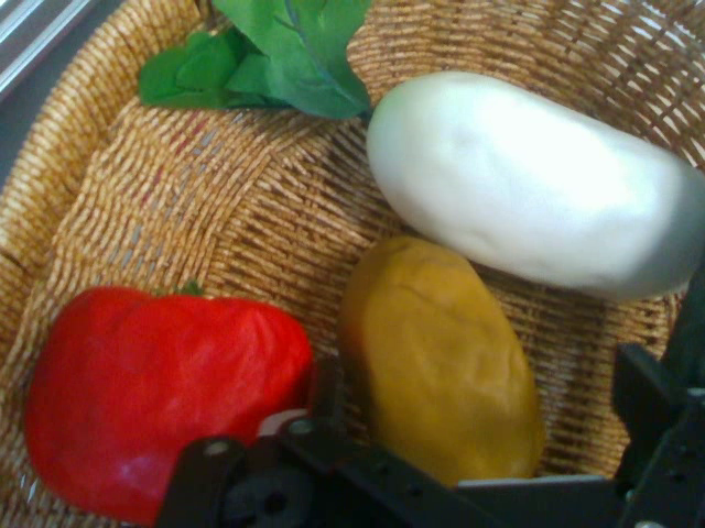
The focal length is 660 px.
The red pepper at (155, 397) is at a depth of 6.6 in.
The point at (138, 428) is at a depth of 6.5 in.
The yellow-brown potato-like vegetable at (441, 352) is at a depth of 7.4 in.
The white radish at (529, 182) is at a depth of 8.2 in.
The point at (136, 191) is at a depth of 8.9 in.
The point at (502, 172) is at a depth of 8.3 in.
